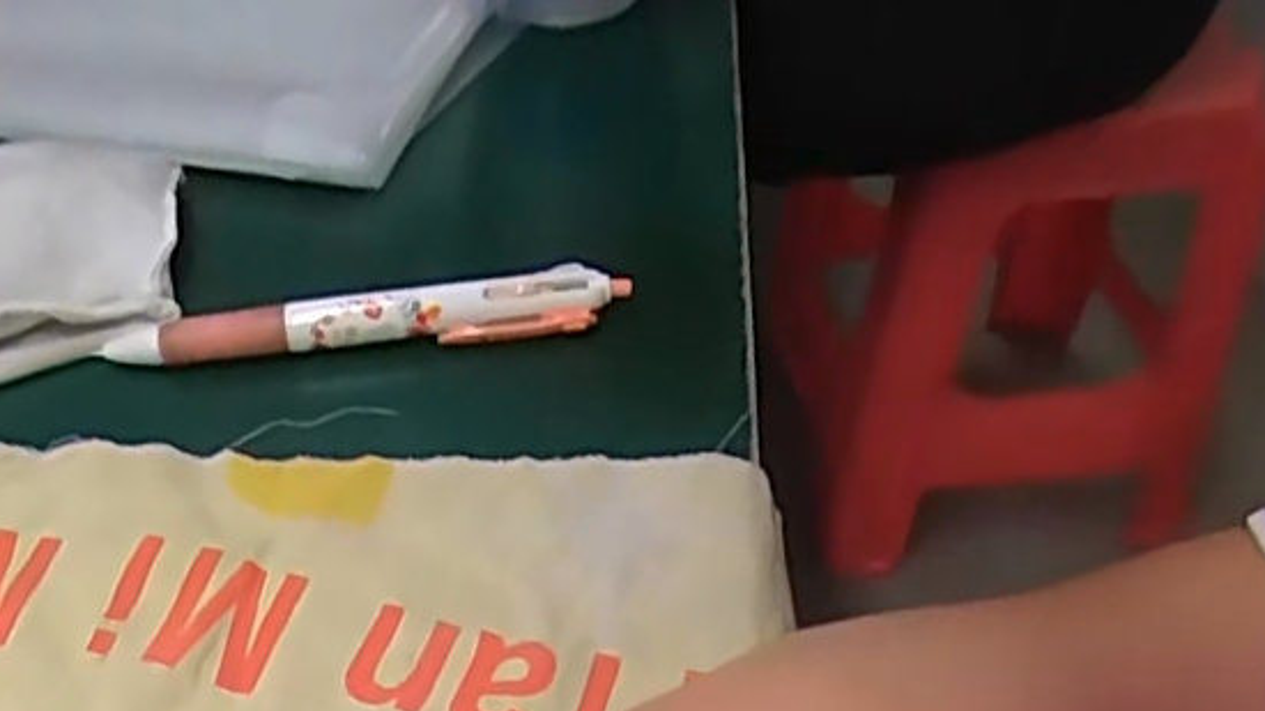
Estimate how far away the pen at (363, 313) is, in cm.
35.6
